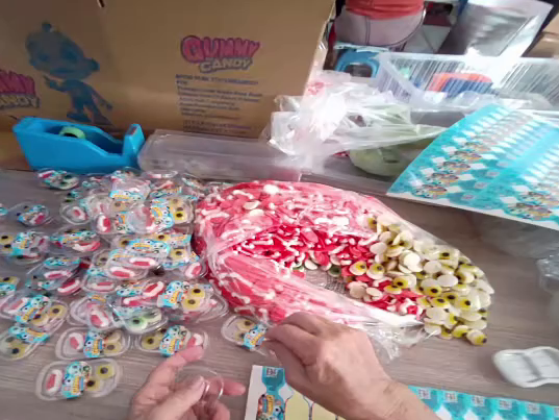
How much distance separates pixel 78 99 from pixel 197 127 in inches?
8.18

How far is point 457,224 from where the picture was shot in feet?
2.02

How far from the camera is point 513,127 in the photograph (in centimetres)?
62.0

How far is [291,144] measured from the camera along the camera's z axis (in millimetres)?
544

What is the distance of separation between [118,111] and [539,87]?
3.193 ft

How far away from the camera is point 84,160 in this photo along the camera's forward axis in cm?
54.5

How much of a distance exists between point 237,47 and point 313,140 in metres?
0.19

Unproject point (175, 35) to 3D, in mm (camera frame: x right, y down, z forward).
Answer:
(-139, -292, 475)

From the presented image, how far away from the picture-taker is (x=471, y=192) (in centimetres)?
48.9

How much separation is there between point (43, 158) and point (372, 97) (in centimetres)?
61.4

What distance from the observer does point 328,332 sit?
0.866ft

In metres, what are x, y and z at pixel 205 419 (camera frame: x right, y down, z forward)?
(-0.064, 0.247, 0.246)

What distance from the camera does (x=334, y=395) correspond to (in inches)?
9.20

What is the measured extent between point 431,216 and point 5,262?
0.68m

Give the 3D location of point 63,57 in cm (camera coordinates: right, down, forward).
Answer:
(-31.9, -29.1, 50.3)

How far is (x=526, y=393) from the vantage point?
0.36 meters

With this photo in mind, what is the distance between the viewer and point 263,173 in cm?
60.6

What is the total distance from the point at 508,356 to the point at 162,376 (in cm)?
38.4
